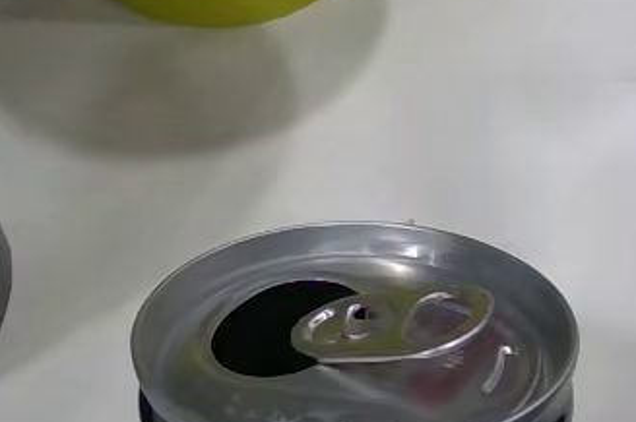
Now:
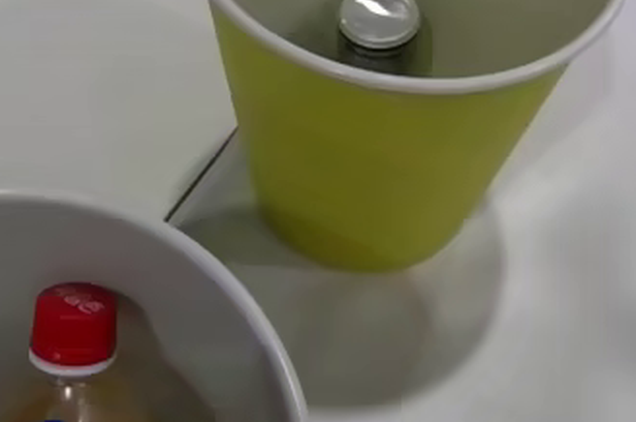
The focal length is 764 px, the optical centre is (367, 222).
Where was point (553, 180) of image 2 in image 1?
out of view
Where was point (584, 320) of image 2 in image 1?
[488, 65]
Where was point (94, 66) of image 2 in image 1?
out of view
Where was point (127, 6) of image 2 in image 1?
out of view
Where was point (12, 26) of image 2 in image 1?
out of view
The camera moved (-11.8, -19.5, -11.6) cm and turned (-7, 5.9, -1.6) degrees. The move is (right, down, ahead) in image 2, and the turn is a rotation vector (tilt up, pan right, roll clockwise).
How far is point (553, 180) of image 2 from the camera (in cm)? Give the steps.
Match in image 1: out of view, so can't triangulate
Depth ≈ 55.8 cm
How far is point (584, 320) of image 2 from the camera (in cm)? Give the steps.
Match in image 1: (488, 65)
Lens distortion: small
With the camera's turn undone = (488, 65) rotated by (7, -5.9, 1.6) degrees = (417, -30)
Parallax in y = -30 - 320 = -350 px
Pixels from centre = -30 - 222 = -252 px
Depth = (focal length * move down - pixels from centre * move ahead) / parallax = (764 * (-19.5) - (-252) * (-11.6)) / (-350) = (-14898 - 2923.2) / (-350) = -17821.2 / (-350) = 50.9 cm
